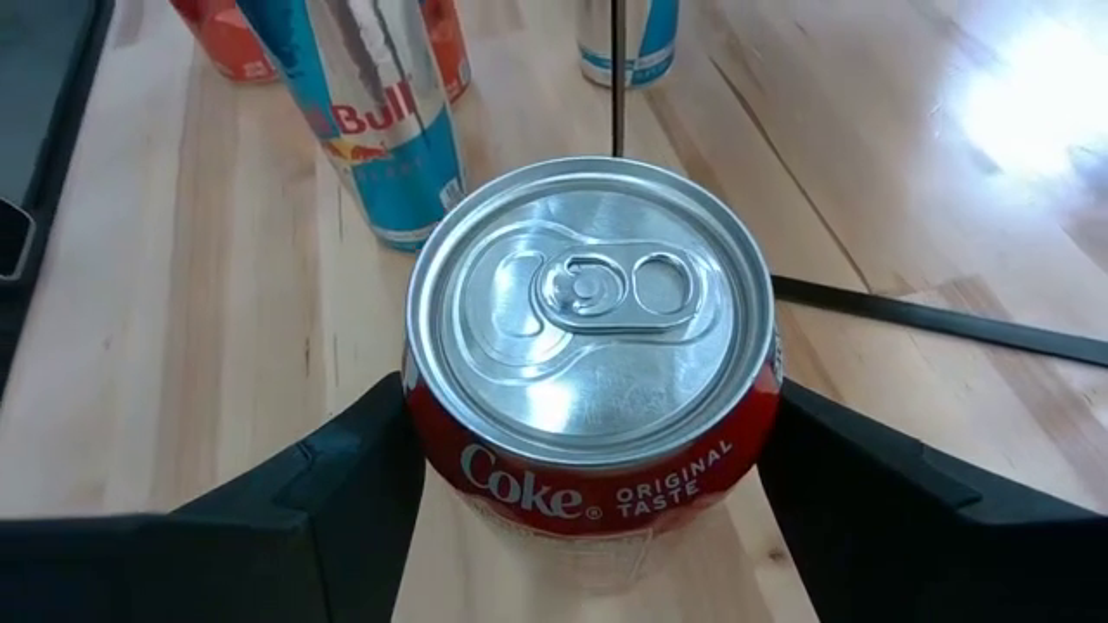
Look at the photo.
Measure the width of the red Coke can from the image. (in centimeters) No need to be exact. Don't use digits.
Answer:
Six centimetres.
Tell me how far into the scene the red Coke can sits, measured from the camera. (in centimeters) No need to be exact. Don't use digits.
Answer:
Eight centimetres.
